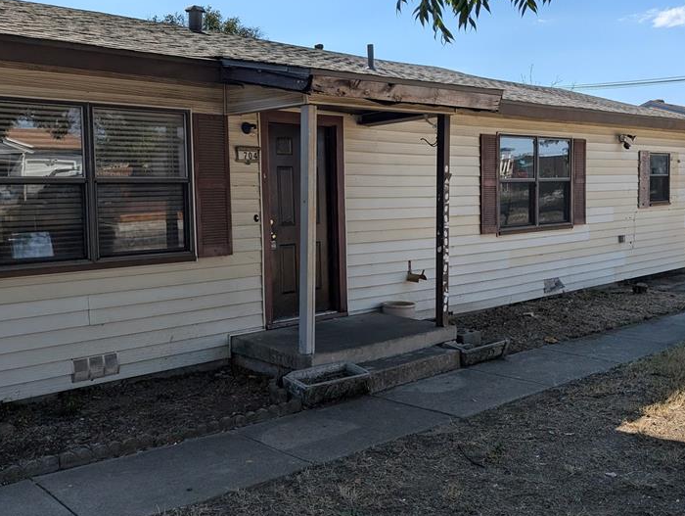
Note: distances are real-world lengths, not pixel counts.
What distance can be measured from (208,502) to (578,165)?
824cm

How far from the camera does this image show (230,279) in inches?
253

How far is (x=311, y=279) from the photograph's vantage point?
18.5 feet

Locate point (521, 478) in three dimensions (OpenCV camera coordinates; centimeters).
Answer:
(107, 132, 406)

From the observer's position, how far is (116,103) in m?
5.60

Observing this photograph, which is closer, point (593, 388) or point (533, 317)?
point (593, 388)

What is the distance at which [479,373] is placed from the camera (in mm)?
6435

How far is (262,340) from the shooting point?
627cm

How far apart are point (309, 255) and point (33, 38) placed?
2.60 m

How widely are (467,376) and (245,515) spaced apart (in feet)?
10.6

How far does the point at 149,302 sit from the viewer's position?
590cm

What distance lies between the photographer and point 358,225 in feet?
24.7

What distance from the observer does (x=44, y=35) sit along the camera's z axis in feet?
16.4

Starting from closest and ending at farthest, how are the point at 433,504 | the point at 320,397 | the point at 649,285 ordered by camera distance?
the point at 433,504 → the point at 320,397 → the point at 649,285

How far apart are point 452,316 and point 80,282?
15.5ft

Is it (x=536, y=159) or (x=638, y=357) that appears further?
(x=536, y=159)

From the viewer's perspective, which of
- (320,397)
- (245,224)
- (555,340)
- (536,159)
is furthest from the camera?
(536,159)

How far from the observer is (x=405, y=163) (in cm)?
802

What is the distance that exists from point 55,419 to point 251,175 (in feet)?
9.19

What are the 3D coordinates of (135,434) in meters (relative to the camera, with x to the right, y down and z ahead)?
(-1.47, 1.25, 4.78)

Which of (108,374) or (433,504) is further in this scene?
(108,374)

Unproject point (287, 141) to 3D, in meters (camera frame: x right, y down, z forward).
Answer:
(-0.58, -1.21, 6.98)

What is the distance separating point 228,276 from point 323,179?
5.37 feet
